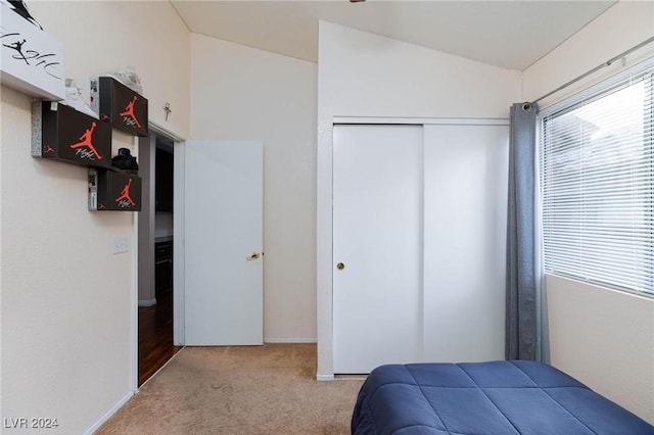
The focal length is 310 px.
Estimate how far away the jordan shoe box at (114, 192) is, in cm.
186.6
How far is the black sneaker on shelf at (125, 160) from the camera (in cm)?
200.0
